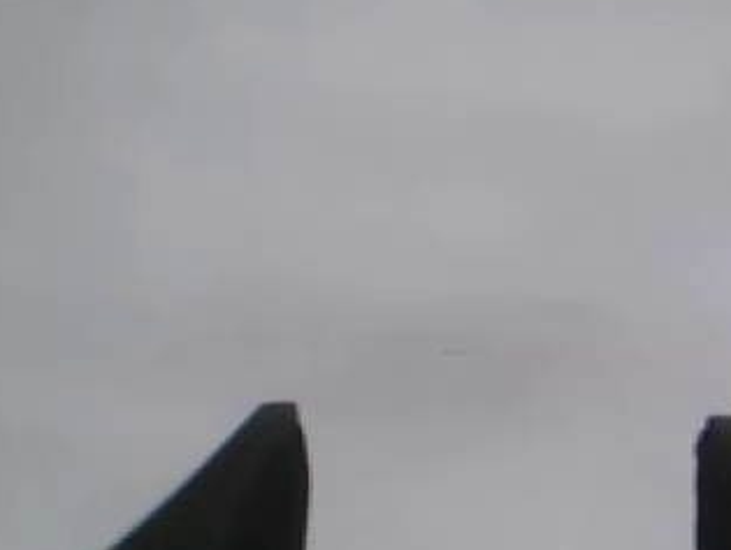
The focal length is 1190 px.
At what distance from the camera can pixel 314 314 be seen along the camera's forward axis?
0.342m

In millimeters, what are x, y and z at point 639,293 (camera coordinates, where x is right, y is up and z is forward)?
(77, -6, 331)

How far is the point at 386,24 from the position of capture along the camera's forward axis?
378mm

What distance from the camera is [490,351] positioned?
33.0 centimetres

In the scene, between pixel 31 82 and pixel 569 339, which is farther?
pixel 31 82

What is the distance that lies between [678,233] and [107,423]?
0.546 feet

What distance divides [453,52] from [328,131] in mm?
47

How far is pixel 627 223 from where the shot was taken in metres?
0.339

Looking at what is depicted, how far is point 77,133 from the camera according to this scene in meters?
0.377

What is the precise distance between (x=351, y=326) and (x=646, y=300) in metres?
0.083

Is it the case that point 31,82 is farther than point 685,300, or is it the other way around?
point 31,82

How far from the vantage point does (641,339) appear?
325 mm

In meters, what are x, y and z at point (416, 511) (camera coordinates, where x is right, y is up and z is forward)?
(0.014, -0.061, 0.317)

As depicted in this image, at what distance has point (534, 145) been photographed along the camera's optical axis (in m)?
0.354

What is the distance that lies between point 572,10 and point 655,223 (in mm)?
80

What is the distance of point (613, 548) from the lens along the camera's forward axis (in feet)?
1.003

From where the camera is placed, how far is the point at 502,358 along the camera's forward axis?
329 mm

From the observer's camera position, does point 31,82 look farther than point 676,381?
Yes

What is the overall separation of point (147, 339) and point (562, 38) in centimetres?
15.4

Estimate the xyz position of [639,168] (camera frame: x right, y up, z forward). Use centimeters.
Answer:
(8.1, 3.1, 34.6)

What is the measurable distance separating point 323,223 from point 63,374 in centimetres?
8.2
